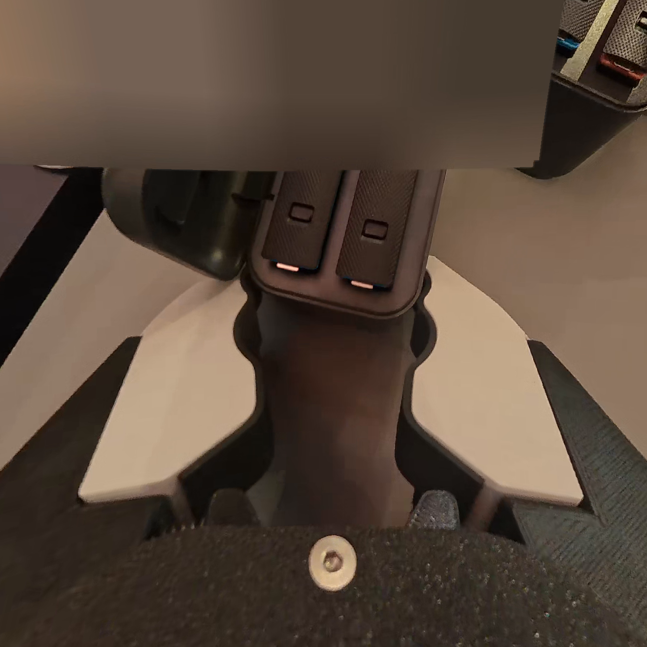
Camera-to-point at <587, 277> range? [millimeters] Leave out the unit.
149

Can you tell how far the point at <236, 237> is from the camera? [millimeters] Leave out the unit.
101

Are the camera and the point at <277, 487> less than 74 mm apart? True or false?
false

Between the point at <417, 516> and the point at <182, 257>, which is at greater depth?
point at <182, 257>

Is the point at <583, 476> more distant from the camera than 100 mm? True or false?
false

Checking: how far is the point at <518, 379> from my camera right now? [millimeters] Leave out the unit.
81

How far is it from the point at <587, 277> over to the point at <236, 237>? [millimeters] Leave out the unit.
134

how far away is the point at <182, 257> from the point at <277, 487>
[millimeters] Leave out the unit.
98

